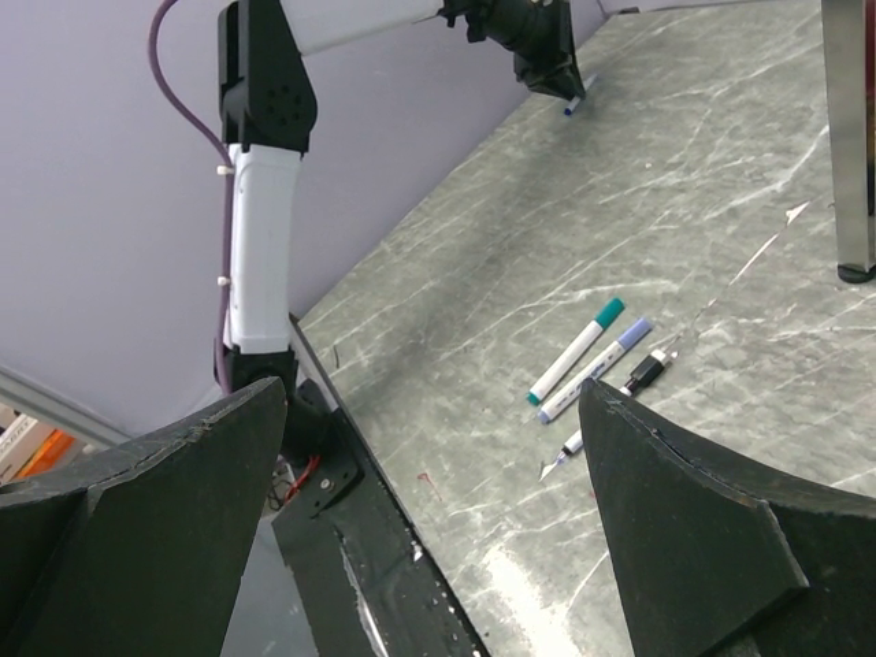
Q1. OK, so which way does the white pen near (600,322) need to be slid to line up with the gripper, left or right in this view?
(A) right
(B) left
A1. B

Q2. How do I get the black-ended pen near (654,363) to the location of the blue pen cap near (639,329)? Answer in camera directions: left/right, up/down, forward/back.
(A) left by 0.0 inches, then down by 1.0 inches, then forward by 1.3 inches
(B) left by 0.0 inches, then up by 1.0 inches, then forward by 1.3 inches
A2. B

